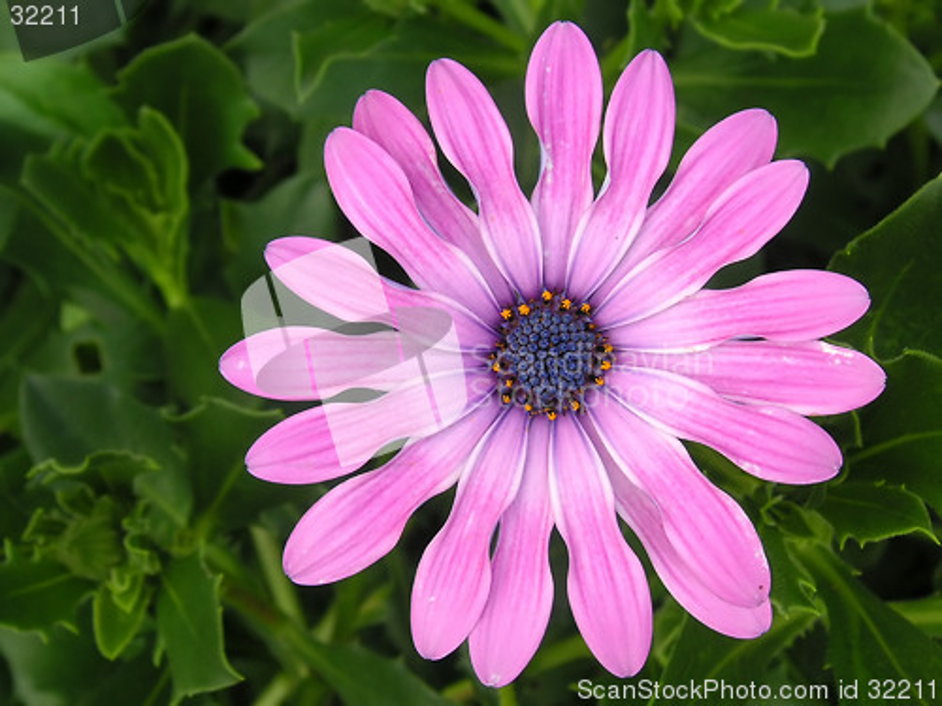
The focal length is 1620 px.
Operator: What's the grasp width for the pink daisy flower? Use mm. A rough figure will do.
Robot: Something like 61 mm.
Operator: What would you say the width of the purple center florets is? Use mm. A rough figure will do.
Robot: Around 12 mm, I'd say.
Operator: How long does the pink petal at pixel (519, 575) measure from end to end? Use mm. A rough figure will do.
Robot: It's 26 mm long.
